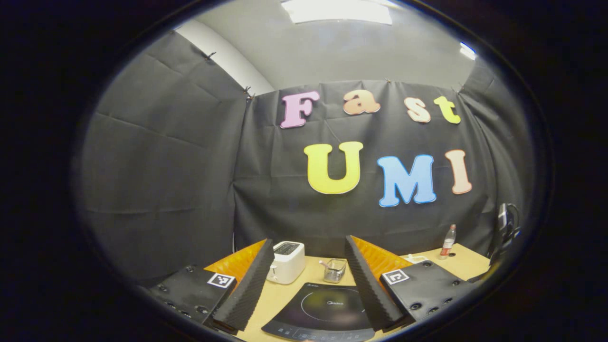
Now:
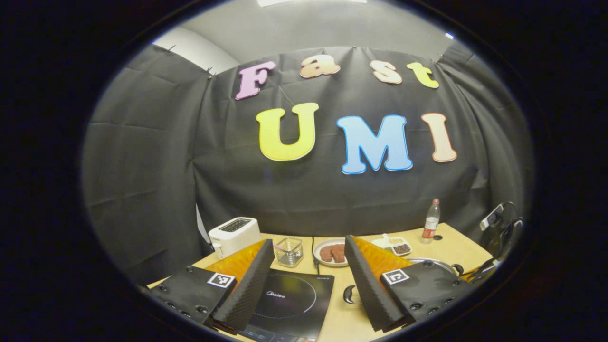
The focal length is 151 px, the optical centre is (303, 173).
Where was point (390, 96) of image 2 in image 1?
[420, 134]
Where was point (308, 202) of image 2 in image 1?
[348, 229]
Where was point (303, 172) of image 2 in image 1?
[345, 204]
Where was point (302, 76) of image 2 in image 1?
[346, 112]
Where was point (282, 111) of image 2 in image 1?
[329, 147]
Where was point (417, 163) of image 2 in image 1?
[439, 195]
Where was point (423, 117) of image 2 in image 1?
[447, 154]
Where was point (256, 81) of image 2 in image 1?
[302, 112]
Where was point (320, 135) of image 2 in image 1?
[363, 172]
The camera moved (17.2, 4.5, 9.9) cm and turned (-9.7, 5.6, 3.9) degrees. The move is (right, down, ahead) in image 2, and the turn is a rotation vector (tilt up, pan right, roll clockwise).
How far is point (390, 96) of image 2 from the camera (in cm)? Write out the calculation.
In image 1: (420, 134)
Lens distortion: too large to triangulate
Depth ≈ 64.6 cm
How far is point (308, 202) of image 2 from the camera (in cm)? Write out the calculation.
In image 1: (348, 229)
Lens distortion: too large to triangulate
Depth ≈ 74.7 cm
